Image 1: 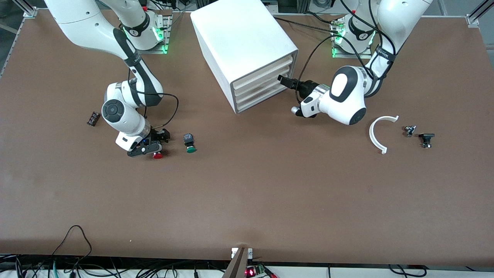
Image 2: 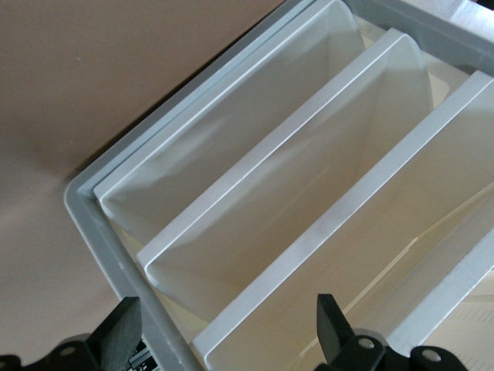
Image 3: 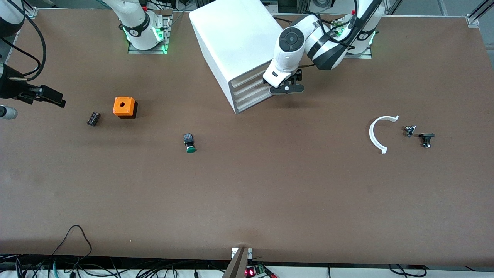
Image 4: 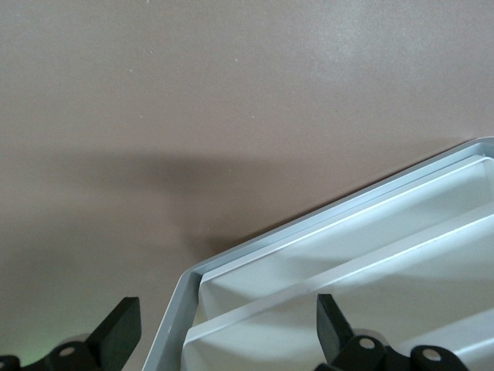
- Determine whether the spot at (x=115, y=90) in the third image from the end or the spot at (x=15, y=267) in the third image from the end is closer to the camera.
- The spot at (x=115, y=90) in the third image from the end
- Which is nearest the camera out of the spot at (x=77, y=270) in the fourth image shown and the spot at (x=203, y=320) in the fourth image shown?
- The spot at (x=203, y=320) in the fourth image shown
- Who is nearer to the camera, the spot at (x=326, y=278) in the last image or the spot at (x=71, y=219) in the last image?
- The spot at (x=326, y=278) in the last image
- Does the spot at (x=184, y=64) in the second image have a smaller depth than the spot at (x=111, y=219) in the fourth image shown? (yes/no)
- Yes
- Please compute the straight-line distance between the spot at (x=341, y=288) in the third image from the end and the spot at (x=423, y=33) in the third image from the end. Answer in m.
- 0.390 metres
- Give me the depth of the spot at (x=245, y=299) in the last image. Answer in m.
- 0.253 metres
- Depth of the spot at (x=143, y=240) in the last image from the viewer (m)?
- 0.288 metres
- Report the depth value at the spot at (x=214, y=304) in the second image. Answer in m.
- 0.246 metres
